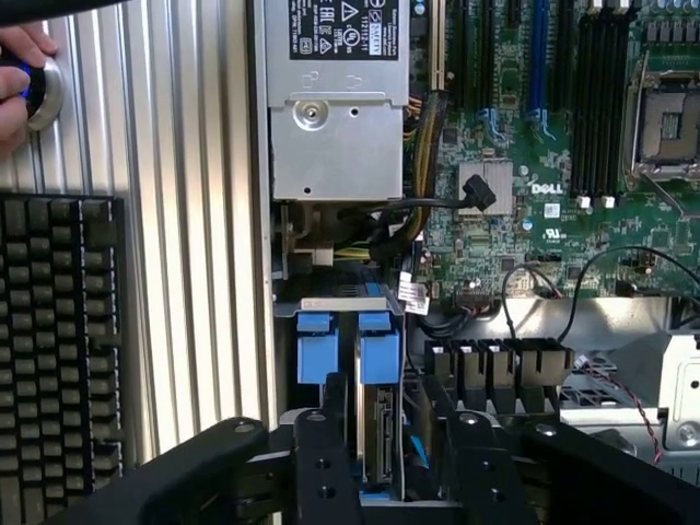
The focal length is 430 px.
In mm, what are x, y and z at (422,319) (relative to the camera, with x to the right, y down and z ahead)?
(62, 45, 367)

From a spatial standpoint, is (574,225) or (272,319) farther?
(574,225)

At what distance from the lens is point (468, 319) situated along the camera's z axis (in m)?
0.364

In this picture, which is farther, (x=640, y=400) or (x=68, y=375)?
(x=68, y=375)

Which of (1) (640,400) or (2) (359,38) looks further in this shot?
(1) (640,400)

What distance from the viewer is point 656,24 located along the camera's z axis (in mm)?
340

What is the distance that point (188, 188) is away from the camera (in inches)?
14.62

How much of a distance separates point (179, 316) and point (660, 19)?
0.471 m

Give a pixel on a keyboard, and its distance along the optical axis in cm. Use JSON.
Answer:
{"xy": [60, 351], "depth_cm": 34.9}

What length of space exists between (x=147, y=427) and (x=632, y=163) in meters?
0.490

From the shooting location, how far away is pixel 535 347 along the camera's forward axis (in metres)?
0.307

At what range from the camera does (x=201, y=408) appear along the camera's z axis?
0.401m

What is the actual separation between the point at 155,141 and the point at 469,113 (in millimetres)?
264

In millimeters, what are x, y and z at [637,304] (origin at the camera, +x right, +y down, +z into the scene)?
(262, 34, 388)

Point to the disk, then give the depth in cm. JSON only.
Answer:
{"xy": [381, 429], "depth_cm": 24.2}

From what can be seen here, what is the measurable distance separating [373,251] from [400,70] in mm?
124

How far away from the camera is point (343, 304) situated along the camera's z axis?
0.739 feet

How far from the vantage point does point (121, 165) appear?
366 millimetres

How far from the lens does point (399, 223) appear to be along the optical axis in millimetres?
341
